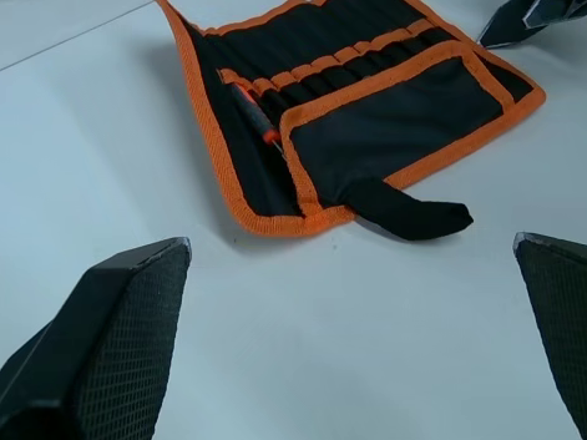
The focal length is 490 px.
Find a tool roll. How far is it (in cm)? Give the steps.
Location: (377, 92)
Opposite edges: (195, 112), (544, 97)
Size in pixels = √((544 - 195)² + (112 - 97)²) = 349 px
Actual size ≈ 19.5 cm
Depth = focal length × actual size / size in pixels = 490 × 19.5 / 349 = 27.4 cm
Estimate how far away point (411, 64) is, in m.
0.290
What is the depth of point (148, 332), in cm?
7.7
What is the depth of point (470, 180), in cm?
24.2
